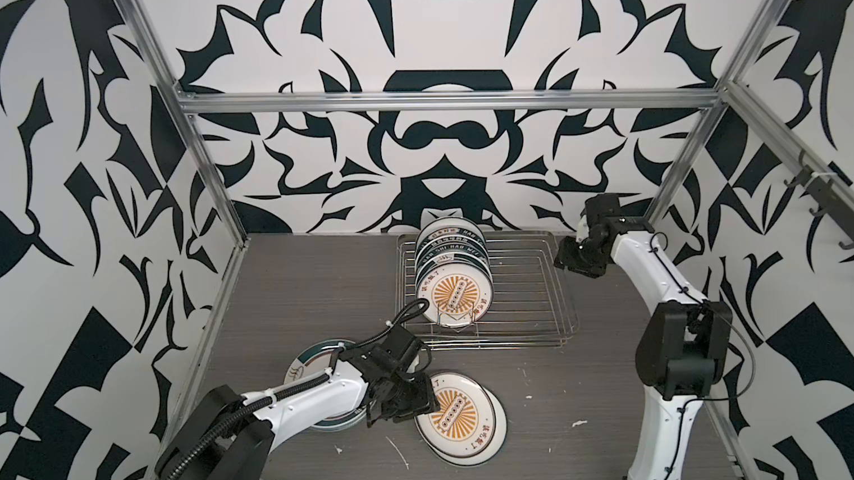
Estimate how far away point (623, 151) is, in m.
1.07
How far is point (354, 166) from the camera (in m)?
1.10
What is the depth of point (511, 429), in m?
0.88
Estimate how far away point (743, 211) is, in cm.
89.5
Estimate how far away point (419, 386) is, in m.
0.77
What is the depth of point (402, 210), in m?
1.21
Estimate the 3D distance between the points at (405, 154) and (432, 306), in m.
0.39
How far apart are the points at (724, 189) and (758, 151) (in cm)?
10.9
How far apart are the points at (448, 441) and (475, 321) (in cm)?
29.0
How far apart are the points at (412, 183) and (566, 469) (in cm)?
76.7
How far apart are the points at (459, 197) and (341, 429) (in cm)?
67.1
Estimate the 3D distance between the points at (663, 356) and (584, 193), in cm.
71.1
